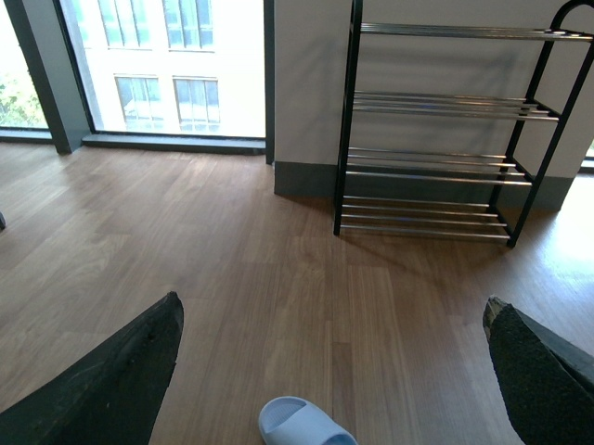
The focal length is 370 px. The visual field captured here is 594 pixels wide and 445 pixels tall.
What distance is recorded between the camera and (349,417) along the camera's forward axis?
585mm

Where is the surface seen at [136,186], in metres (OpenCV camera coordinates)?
(-0.549, -0.139, 1.266)

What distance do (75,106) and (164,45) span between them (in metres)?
0.455

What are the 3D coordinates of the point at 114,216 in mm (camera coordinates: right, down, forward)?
(-545, -32, 1102)

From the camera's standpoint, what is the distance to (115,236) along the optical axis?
1.002 meters

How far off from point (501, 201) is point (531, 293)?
1.385 feet

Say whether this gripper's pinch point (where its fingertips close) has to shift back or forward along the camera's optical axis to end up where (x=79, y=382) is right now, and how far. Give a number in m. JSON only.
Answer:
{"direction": "back", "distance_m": 0.036}

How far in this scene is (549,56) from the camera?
3.095 ft

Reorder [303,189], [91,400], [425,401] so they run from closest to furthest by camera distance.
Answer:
[91,400] → [425,401] → [303,189]

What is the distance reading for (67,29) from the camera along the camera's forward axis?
144.5cm

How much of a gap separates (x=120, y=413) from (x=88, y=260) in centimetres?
97.7

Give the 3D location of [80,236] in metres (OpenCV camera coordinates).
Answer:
(-0.592, 0.026, 1.005)

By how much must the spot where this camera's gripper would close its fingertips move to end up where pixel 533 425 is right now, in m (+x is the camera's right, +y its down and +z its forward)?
(0.043, 0.022, -0.021)

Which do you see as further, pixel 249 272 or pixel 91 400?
pixel 249 272

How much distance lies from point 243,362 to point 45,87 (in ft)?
4.637

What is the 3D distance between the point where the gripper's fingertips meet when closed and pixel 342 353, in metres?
0.622

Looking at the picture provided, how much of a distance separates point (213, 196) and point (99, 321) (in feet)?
1.835

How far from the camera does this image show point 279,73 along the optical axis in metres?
1.023

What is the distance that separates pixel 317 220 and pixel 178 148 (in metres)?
0.821

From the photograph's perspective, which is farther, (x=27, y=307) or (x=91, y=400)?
(x=27, y=307)

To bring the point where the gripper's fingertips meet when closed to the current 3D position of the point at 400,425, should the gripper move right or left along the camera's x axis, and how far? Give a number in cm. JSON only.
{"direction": "right", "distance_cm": 15.2}

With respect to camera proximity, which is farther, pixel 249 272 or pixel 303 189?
pixel 303 189

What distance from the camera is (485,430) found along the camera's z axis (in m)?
0.564

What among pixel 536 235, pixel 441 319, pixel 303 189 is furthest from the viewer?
pixel 303 189

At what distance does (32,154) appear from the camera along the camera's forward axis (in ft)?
5.070

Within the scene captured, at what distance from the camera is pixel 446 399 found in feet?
1.993

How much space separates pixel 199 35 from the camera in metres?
1.506
